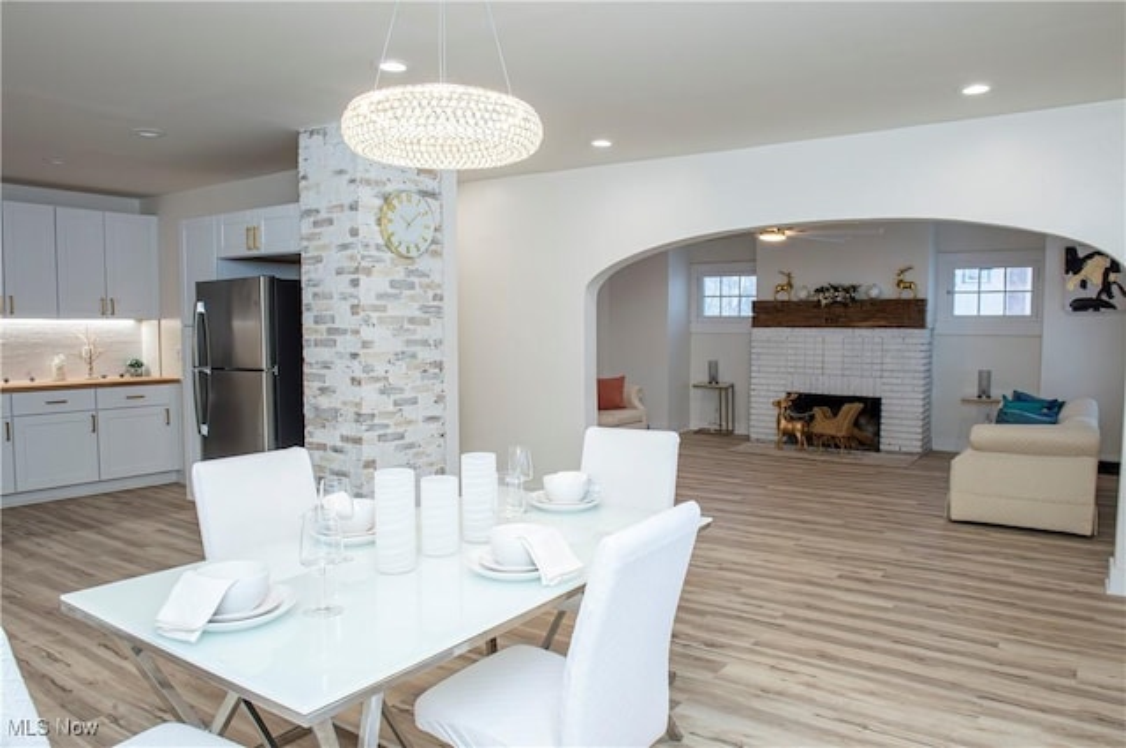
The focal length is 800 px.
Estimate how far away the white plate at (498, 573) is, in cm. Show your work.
Opposite edges: (469, 555), (539, 581)
Physical size ~ 18.7 cm
Size in pixels = sqrt((539 - 469)**2 + (581 - 555)**2) = 75 px
Depth = focal length * physical size / size in pixels = 800 * 18.7 / 75 = 199.5 cm
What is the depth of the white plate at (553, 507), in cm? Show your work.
Opposite edges: (527, 500), (600, 503)
Physical size ~ 25.2 cm
Size in pixels = sqrt((600 - 527)**2 + (503 - 500)**2) = 73 px
Depth = focal length * physical size / size in pixels = 800 * 25.2 / 73 = 276.2 cm
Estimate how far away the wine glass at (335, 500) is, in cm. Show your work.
Opposite edges: (340, 477), (340, 519)
Physical size ~ 11.5 cm
Size in pixels = 519 - 477 = 42 px
Depth = focal length * physical size / size in pixels = 800 * 11.5 / 42 = 219.0 cm
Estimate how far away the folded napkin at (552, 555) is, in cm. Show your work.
Opposite edges: (533, 525), (561, 582)
Physical size ~ 16.0 cm
Size in pixels = sqrt((561 - 533)**2 + (582 - 525)**2) = 64 px
Depth = focal length * physical size / size in pixels = 800 * 16.0 / 64 = 200.0 cm
